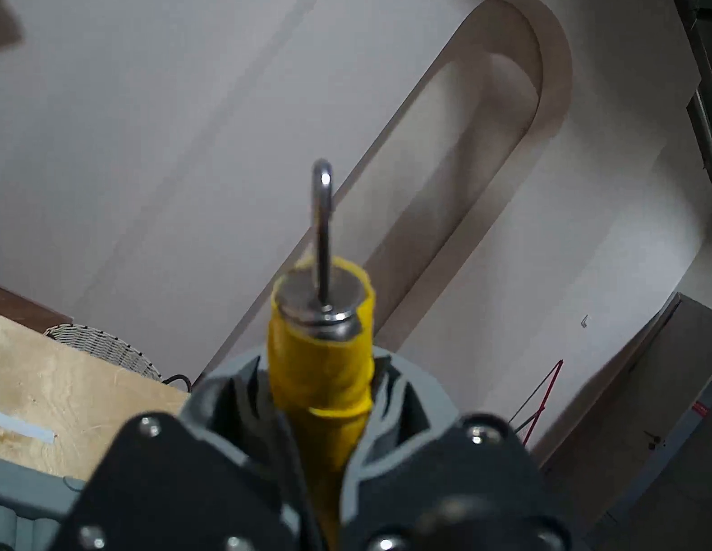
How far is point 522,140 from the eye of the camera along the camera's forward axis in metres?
2.167

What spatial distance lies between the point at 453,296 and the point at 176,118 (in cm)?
147.9

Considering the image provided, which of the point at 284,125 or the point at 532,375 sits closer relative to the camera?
the point at 284,125

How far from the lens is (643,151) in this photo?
241.2cm

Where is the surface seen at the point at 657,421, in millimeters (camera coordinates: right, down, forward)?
(2368, 1179, 3344)

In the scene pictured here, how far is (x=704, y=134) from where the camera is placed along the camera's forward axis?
2967 mm

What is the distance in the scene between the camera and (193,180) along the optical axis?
54.62 inches

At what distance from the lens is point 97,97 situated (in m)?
1.297

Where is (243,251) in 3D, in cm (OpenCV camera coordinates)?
(-40.9, -7.9, 158.0)

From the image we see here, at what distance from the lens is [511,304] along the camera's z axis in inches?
94.37

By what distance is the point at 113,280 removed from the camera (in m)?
1.421

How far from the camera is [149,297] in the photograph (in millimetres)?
1502

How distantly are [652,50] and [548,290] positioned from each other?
4.728 feet

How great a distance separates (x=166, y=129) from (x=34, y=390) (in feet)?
4.509

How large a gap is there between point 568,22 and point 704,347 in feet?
9.750

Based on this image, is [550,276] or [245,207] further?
[550,276]

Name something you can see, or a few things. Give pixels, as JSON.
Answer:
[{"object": "wicker basket", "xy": [107, 350]}]

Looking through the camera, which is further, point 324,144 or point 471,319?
point 471,319
